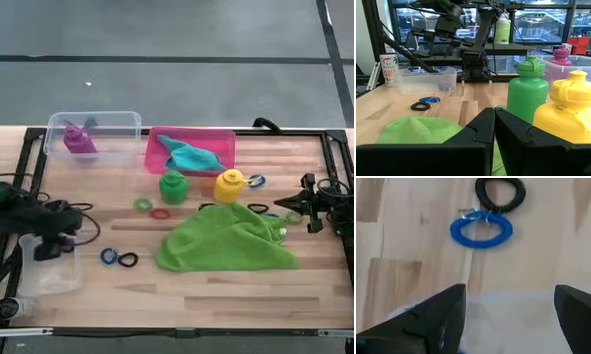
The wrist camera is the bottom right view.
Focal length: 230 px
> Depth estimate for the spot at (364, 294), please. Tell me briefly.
Around 24.6 cm.
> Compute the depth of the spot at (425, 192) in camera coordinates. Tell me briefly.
26.6 cm from the camera.
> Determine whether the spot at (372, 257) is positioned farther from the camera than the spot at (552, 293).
no
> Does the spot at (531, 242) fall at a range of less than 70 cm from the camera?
yes
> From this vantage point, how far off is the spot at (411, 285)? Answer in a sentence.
The depth is 25.8 cm.
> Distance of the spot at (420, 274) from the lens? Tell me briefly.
Roughly 26.1 cm.
